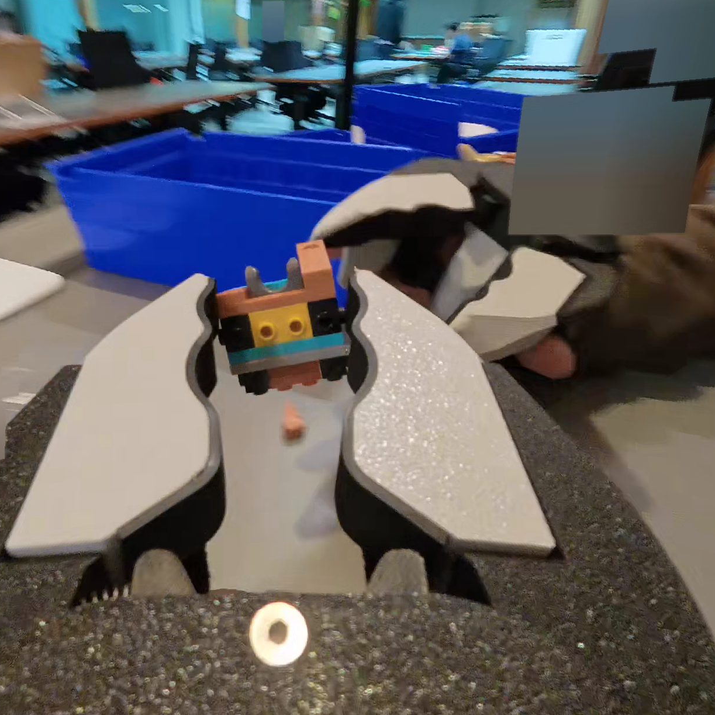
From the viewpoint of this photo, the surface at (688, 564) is 24.3 cm away.
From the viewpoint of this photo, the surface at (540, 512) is 7.3 cm away.
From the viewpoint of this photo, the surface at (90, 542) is 6.0 cm away.
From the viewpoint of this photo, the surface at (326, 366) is 13.6 cm away.
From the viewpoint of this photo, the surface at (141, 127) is 222.5 cm away.
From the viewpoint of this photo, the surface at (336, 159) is 49.6 cm away.
